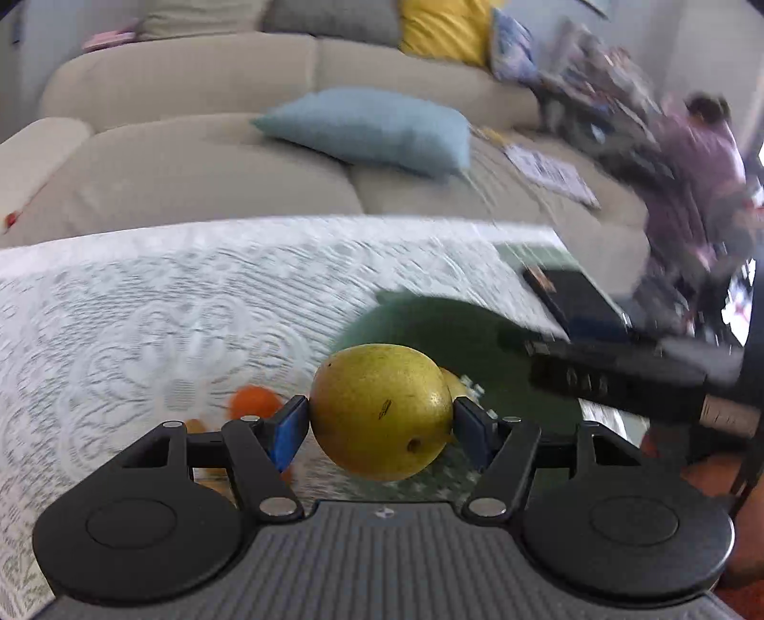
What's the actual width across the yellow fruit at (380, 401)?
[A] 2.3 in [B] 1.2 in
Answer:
[A]
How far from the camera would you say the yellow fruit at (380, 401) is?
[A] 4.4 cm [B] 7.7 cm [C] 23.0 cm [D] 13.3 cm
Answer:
[D]
